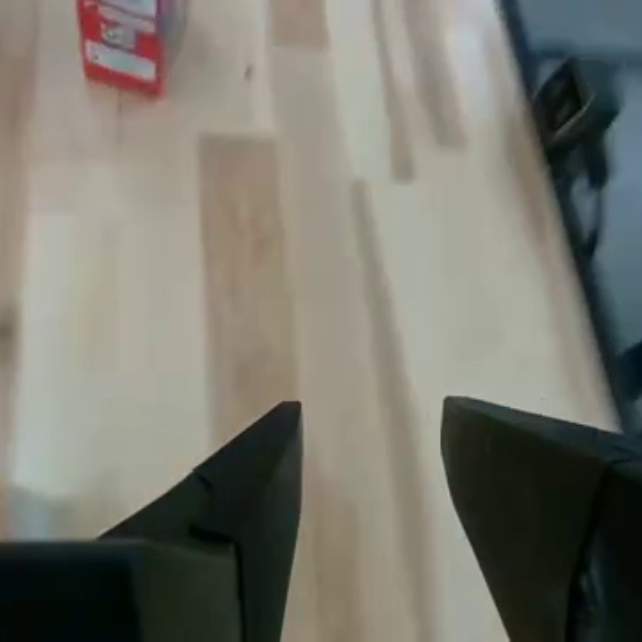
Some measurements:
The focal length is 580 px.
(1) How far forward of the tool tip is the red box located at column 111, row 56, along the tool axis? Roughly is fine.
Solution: Looks like 0.24 metres.
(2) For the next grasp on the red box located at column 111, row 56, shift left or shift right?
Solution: For the red box located at column 111, row 56, it's left.
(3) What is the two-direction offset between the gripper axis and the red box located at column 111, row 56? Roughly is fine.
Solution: You'd move 0.12 metres to the left and 0.09 metres up.
